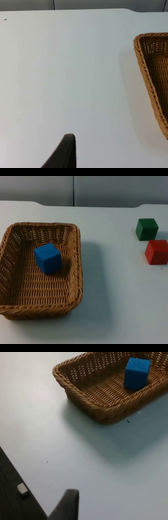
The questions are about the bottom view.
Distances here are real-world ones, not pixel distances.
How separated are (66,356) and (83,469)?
39.1 cm

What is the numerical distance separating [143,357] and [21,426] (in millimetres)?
383

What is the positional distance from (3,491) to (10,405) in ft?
2.619

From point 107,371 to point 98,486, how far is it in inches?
13.39

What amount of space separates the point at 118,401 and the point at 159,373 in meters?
0.230

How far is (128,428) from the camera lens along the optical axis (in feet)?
1.749

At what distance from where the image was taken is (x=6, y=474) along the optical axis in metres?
1.339

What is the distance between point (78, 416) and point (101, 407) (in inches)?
3.78

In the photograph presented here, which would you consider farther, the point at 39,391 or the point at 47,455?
the point at 39,391

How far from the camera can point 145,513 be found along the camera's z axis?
402 millimetres

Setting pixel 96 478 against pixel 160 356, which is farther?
pixel 160 356

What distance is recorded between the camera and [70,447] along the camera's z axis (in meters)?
0.499

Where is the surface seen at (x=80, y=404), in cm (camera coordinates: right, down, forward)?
(-0.7, -6.8, 54.4)

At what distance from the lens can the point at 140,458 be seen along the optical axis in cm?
47.8

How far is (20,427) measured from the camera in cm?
53.8

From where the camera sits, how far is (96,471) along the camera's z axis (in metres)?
0.459

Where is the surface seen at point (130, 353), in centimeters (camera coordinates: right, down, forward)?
(12.6, -22.1, 69.2)

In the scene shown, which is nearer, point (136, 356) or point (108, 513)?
point (108, 513)

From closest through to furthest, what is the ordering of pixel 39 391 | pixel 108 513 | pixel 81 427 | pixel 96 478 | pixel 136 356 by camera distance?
pixel 108 513 → pixel 96 478 → pixel 81 427 → pixel 39 391 → pixel 136 356

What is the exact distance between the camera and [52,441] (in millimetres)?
510

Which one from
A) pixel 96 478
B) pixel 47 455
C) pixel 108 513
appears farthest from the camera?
pixel 47 455

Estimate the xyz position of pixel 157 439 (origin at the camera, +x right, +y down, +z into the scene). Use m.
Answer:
(0.147, 0.007, 0.511)

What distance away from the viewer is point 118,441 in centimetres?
50.9
